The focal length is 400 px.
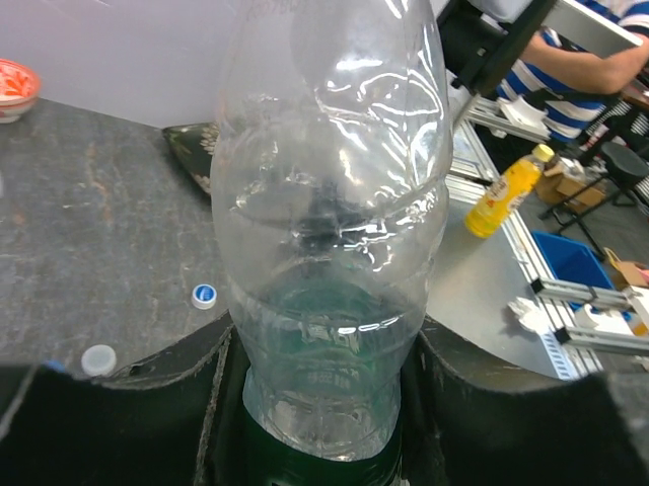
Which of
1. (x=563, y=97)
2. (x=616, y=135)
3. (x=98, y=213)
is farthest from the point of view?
(x=616, y=135)

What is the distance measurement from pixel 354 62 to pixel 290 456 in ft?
0.262

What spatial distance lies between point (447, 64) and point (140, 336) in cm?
47.5

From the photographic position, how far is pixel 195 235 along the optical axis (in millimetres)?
592

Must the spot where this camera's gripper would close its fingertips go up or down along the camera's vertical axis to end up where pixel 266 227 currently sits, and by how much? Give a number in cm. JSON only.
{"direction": "up", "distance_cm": 2.2}

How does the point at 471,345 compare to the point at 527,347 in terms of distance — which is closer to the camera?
the point at 471,345

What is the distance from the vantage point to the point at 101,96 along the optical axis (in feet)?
2.356

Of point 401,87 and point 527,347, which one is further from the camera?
point 527,347

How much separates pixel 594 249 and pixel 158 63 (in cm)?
279.9

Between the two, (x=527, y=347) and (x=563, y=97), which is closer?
(x=527, y=347)

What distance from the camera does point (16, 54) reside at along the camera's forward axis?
0.653 meters

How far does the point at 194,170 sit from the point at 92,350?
0.331 meters

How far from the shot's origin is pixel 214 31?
0.659m

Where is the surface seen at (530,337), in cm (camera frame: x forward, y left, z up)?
(70.2, -35.6, -16.6)

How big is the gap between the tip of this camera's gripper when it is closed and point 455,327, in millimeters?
556

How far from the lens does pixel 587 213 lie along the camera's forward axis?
2.638 m

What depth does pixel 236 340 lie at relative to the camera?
0.096 metres

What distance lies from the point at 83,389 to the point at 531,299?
852mm

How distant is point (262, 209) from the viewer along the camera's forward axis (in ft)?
0.245

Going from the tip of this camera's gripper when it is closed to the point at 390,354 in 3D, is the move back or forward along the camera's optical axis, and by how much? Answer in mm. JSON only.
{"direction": "back", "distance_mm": 67}

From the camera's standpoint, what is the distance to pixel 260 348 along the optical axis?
0.081 meters

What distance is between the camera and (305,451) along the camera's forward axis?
0.082 m

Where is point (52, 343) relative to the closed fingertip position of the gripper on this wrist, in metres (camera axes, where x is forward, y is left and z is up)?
(0.278, 0.301, -0.090)

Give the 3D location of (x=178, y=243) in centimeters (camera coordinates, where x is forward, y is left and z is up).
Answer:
(57.1, 21.9, 0.1)

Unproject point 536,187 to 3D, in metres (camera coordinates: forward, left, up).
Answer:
(2.829, -1.480, 0.407)

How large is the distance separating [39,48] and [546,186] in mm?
2929

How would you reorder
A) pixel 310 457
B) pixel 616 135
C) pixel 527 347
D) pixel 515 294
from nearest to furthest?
pixel 310 457, pixel 527 347, pixel 515 294, pixel 616 135
